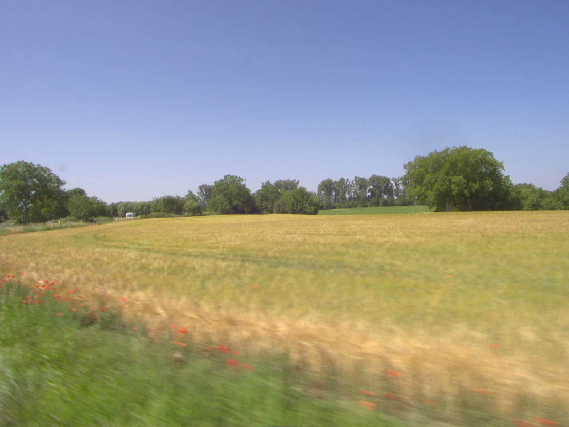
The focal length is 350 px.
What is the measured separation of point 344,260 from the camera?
436 inches

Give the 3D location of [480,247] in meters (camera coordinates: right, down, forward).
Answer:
(7.54, 1.25, 13.58)

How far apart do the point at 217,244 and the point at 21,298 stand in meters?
10.4

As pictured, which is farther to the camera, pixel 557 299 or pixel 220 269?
pixel 220 269

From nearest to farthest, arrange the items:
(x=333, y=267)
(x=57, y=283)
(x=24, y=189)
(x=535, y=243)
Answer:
(x=57, y=283)
(x=333, y=267)
(x=535, y=243)
(x=24, y=189)

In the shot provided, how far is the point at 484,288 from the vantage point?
763cm

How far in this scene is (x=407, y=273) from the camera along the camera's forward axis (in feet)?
29.8

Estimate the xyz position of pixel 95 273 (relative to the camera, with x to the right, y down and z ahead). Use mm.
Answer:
(-4773, 1448, 8710)

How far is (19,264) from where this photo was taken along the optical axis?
977 cm

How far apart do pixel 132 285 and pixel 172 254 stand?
6382mm

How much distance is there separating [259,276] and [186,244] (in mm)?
10556

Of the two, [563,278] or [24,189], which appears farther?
[24,189]

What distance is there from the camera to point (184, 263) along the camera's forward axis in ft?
35.4

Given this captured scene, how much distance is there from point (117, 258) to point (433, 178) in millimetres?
79873

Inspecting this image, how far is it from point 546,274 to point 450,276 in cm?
220

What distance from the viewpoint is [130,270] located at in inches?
374

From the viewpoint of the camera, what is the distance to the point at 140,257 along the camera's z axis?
12931 millimetres

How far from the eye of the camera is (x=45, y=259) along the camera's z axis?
12.3 metres

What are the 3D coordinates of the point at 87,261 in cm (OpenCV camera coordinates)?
(-694, 163, 1213)

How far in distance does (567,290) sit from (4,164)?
77.9 m

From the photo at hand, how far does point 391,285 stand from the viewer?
746cm

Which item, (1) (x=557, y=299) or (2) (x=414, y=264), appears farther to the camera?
(2) (x=414, y=264)

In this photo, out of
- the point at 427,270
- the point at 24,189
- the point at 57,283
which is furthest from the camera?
the point at 24,189
